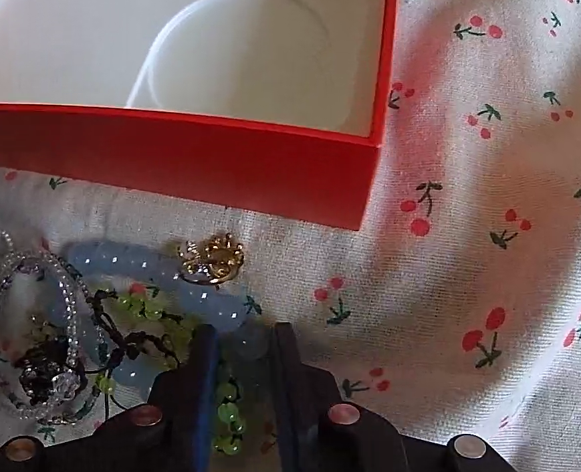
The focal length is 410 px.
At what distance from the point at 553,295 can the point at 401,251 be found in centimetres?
4.7

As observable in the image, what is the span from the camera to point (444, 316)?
109 mm

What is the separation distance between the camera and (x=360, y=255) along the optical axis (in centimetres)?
12.0

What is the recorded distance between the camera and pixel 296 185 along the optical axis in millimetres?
95

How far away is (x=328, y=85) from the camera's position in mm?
94

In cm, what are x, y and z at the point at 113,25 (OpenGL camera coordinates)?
(-5.4, 6.6, -10.8)

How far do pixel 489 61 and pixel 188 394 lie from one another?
0.466ft

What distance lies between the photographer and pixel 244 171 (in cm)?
9.3

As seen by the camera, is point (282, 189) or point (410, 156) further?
point (410, 156)

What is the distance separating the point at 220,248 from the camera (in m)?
0.13

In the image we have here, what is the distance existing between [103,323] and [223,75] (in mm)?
87

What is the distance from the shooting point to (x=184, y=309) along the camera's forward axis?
122 millimetres

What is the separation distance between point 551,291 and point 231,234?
95mm

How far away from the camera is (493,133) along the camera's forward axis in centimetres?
12.3

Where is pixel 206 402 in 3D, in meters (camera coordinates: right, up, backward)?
(-0.018, -0.037, -0.084)

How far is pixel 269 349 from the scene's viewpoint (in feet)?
0.37

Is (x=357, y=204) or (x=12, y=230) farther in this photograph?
(x=12, y=230)

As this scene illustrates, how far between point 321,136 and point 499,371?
7.5cm

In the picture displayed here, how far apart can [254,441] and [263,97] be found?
0.10 metres

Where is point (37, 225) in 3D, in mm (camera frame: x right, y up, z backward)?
(-94, 4, -133)

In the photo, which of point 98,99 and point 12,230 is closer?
point 98,99
